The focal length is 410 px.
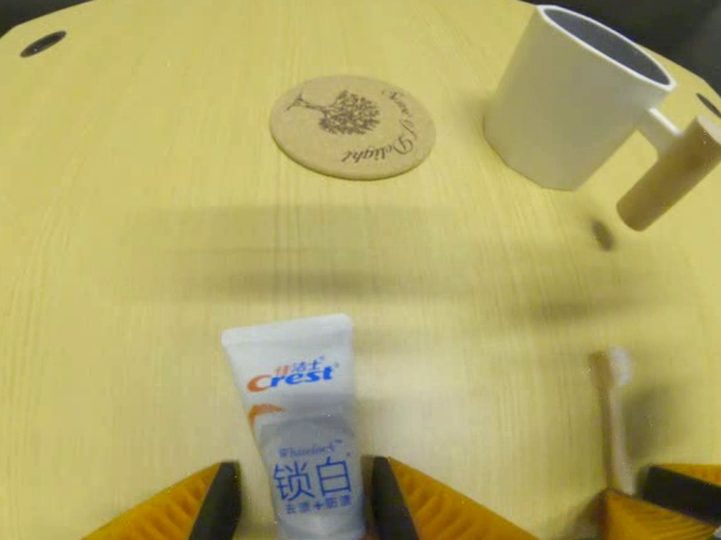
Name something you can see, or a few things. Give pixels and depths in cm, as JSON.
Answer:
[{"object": "cork coaster", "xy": [352, 126], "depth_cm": 19.6}, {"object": "toothpaste tube", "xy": [304, 471], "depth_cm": 11.3}, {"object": "wooden desktop", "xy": [54, 284], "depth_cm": 14.2}, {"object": "white cup", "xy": [573, 96], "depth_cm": 14.7}]

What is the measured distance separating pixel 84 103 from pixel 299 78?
0.460 feet

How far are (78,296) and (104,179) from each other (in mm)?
73

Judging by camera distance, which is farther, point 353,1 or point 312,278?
point 353,1

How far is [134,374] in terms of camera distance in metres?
0.133

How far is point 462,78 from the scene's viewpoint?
235mm

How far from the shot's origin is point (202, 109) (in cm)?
19.5

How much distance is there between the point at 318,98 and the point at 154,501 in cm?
22.6

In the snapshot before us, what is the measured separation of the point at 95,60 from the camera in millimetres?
214

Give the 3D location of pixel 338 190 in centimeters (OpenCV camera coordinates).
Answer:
(-0.9, -4.2, 18.1)

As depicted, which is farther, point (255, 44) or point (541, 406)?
point (255, 44)

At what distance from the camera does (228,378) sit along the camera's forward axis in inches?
5.45

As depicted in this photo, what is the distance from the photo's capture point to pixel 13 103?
0.627ft

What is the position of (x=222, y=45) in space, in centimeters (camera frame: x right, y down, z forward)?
(-8.6, -18.0, 22.5)

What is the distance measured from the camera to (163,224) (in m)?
0.162

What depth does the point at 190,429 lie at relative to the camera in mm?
127

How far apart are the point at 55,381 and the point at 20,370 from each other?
2.2 centimetres
